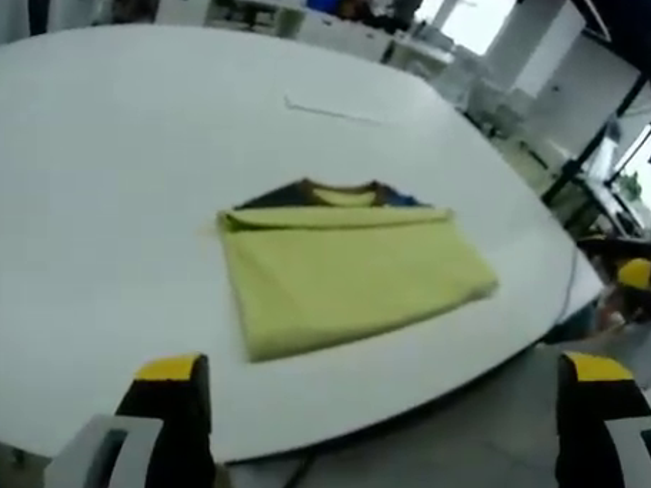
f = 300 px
Q: distance between the surface at [464, 104] and the garment at pixel [349, 270]?
102.3 in
Give the depth of the garment at pixel [349, 270] relative to the camera.
13.7 in
The surface at [458, 447] vs the surface at [561, 243]: is the first one farther from the camera?
no
